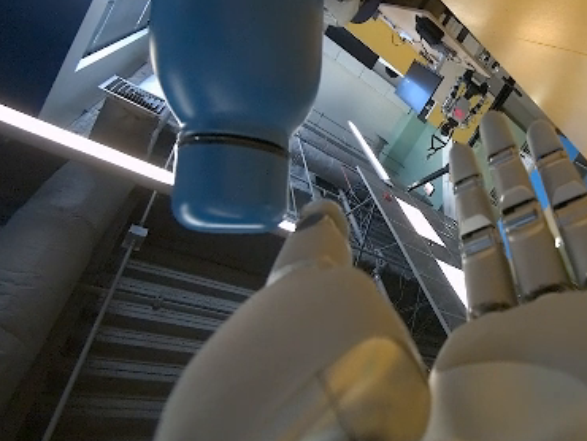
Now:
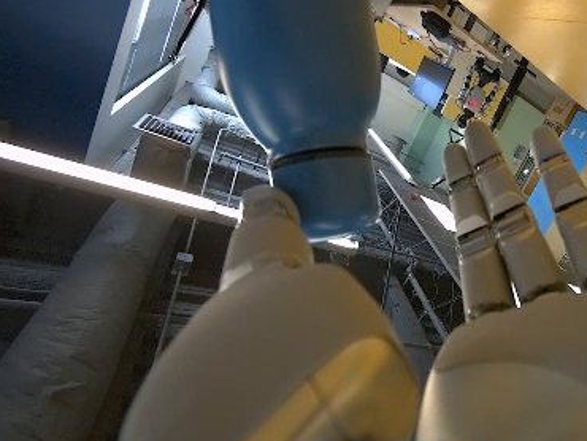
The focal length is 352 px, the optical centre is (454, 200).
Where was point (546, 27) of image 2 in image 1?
[534, 50]
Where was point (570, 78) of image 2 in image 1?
[552, 102]
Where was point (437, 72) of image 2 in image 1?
[425, 77]
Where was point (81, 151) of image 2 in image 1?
[36, 105]
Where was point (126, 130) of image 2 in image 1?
[90, 90]
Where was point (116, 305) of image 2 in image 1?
[55, 272]
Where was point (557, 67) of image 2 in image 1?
[542, 89]
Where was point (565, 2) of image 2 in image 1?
[553, 28]
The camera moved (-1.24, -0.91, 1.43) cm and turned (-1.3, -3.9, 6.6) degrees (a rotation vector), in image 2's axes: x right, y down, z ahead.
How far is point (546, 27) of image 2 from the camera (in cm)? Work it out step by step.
In image 1: (534, 50)
Lens distortion: small, but non-square pixels can throw off triangulation
Estimated depth ≈ 86.4 cm
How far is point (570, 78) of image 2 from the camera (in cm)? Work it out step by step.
In image 1: (552, 102)
Lens distortion: small, but non-square pixels can throw off triangulation
Estimated depth ≈ 113.6 cm
